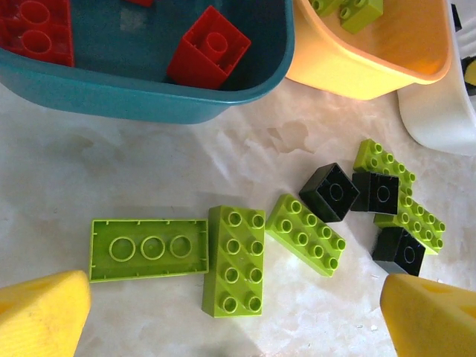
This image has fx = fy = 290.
Sliding the lime brick @ [233, 280] away from the green brick @ [129, 248]? Push it right or left, as the camera sees it?
(A) left
(B) right
B
If a tool sits on the left side of the green brick @ [129, 248] in the camera's view and pushes it sideways, will the green brick @ [129, 248] move away from the gripper?
(A) no
(B) yes
A
If the orange-yellow plastic tray @ [402, 50] were knocked straight sideways toward the farther of the photo's left and right edges, which edge would it head for, left or right?
(A) right
(B) left
B
